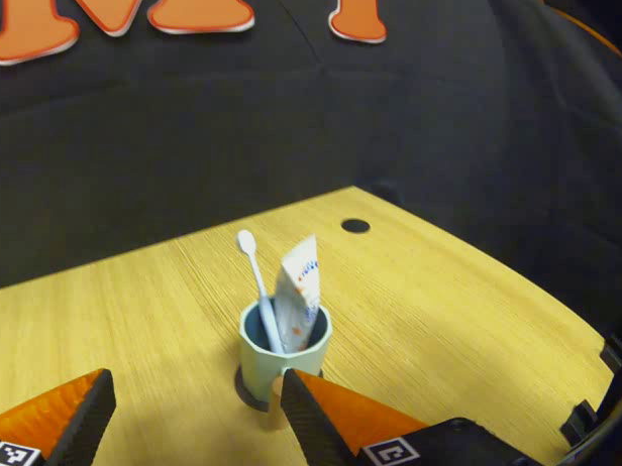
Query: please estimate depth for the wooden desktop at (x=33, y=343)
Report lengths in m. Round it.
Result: The depth is 0.31 meters.
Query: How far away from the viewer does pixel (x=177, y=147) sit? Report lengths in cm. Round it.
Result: Around 45 centimeters.
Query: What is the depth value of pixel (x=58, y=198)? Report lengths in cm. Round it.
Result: Around 37 centimeters.
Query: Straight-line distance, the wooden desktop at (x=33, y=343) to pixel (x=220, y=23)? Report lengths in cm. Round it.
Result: It's about 61 centimeters.
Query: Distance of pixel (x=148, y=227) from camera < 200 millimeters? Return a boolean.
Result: False
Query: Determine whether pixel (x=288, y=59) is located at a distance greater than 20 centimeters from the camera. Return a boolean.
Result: True
